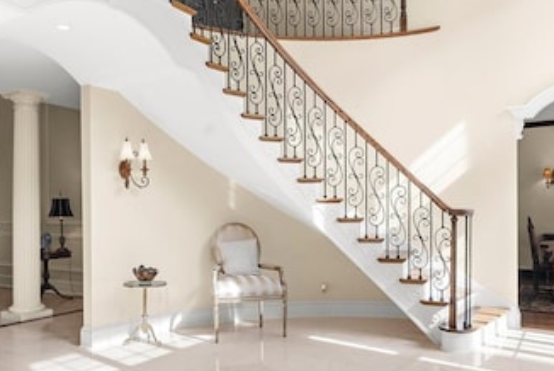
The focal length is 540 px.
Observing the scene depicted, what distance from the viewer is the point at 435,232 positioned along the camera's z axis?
596cm

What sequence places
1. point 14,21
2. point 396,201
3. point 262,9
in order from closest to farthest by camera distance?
point 14,21 → point 396,201 → point 262,9

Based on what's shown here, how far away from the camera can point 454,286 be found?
4.85 metres

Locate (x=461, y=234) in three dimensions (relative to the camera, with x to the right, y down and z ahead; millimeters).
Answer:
(1957, 524, 5808)

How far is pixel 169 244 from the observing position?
225 inches

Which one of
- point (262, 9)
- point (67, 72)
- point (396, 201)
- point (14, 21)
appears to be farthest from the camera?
point (262, 9)

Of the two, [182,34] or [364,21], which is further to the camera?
[364,21]

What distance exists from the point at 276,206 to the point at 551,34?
129 inches

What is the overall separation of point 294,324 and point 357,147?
2.09 metres

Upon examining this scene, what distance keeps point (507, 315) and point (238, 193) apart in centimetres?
313

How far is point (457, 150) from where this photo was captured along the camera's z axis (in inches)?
235

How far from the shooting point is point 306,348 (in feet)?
16.0

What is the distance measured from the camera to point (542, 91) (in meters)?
5.64

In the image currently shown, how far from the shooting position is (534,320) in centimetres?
602

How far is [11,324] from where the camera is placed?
5.88 metres

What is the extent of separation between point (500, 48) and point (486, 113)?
0.68 meters

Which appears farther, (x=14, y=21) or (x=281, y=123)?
(x=281, y=123)

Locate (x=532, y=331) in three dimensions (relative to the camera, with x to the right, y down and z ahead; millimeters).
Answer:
(2606, 1490, 5530)

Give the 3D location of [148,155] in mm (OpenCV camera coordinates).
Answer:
(-1270, -286, 5357)

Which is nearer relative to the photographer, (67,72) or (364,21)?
(67,72)

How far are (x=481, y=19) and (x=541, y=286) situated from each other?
455 centimetres

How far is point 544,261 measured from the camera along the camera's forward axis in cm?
820

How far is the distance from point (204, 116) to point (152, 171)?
1.23 metres
